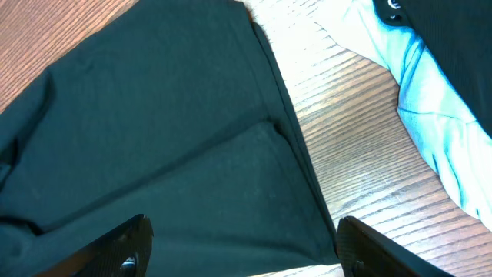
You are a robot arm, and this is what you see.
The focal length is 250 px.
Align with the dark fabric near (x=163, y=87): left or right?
left
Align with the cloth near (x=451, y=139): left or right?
right
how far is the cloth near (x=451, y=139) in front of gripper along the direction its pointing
about 105 mm
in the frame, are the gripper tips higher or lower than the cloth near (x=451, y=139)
lower
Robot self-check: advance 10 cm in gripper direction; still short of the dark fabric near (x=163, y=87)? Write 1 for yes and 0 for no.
1
